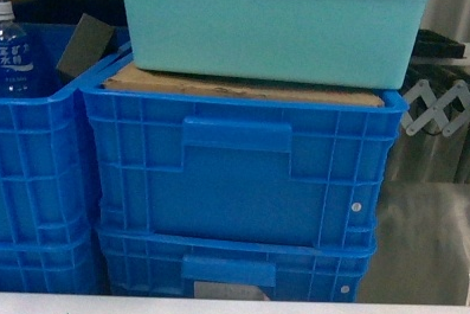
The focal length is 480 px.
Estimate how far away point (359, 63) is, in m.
0.49
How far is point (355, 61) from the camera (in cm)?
49.3
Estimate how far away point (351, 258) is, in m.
0.53
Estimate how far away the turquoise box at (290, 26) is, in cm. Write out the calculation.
True span ~ 30.2 cm
Endpoints: (126, 15), (416, 35)
Span in pixels = sqrt((416 - 126)**2 + (35 - 15)**2) = 291 px
Depth = focal length * true span / span in pixels = 480 * 30.2 / 291 = 49.8 cm
